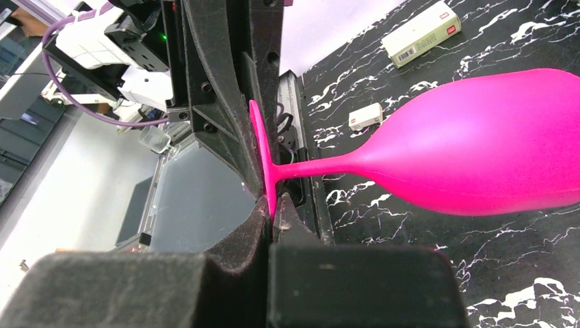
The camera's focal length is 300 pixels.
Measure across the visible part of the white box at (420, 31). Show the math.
Actual size ≈ 6.4 cm
Edges: (411, 18), (431, 48)
Size in pixels = √((431 - 411)² + (48 - 18)²) = 36 px
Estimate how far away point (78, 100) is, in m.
0.535
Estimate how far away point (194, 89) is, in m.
0.189
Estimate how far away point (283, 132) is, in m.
0.603
